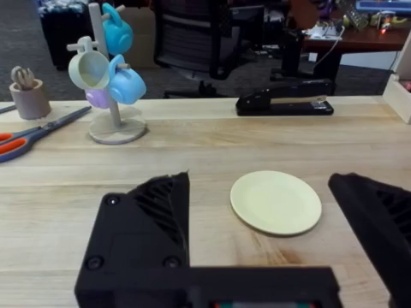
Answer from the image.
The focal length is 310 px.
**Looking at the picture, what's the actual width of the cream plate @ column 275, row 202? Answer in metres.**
~0.115 m

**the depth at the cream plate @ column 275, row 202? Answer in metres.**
~0.407 m

